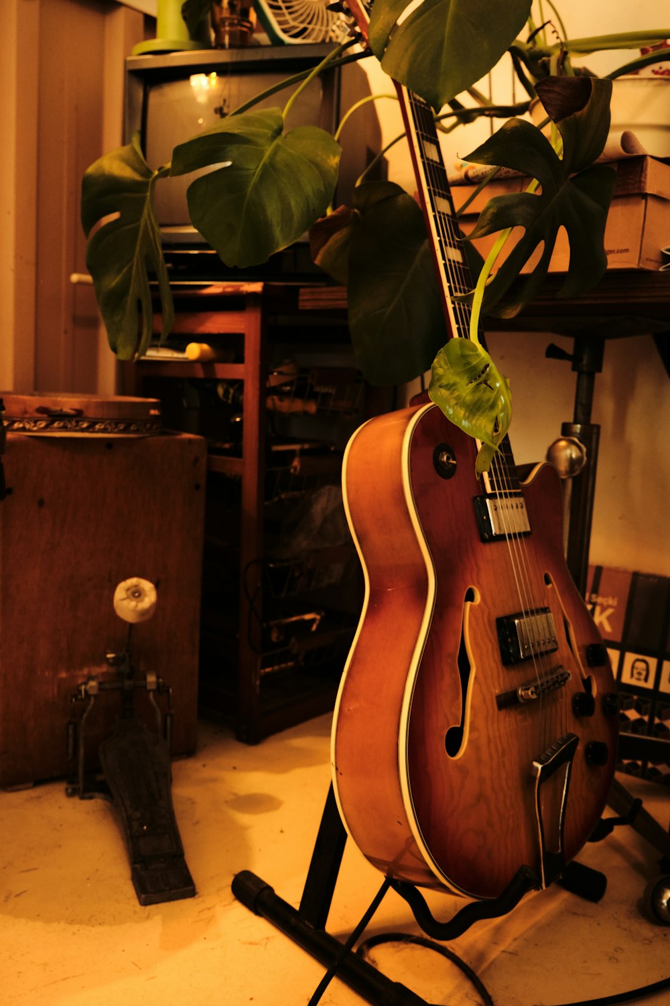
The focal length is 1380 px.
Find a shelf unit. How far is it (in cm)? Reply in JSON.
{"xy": [271, 495], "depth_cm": 203.3}
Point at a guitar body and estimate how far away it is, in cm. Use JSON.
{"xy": [457, 678], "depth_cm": 132.6}
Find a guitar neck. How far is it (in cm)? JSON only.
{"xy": [447, 247], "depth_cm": 140.2}
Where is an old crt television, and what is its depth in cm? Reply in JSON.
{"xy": [223, 90], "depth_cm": 194.9}
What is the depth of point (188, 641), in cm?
189.0
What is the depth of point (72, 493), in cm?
176.1
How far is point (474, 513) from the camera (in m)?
1.377
